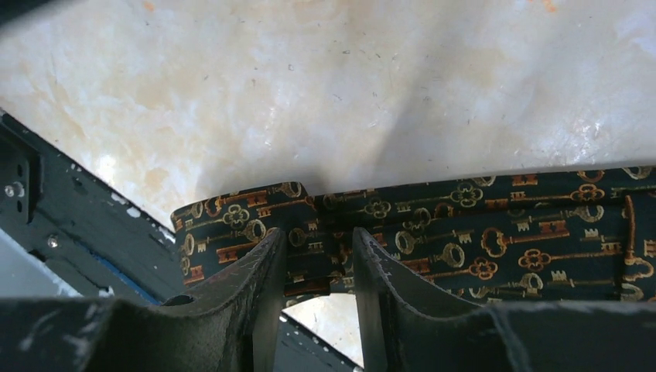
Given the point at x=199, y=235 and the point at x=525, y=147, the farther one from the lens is the point at x=199, y=235.
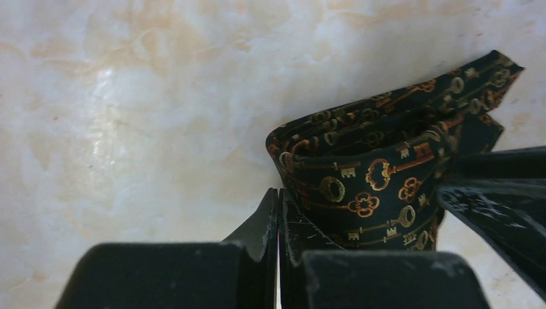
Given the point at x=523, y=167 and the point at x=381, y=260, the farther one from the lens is the point at x=523, y=167.
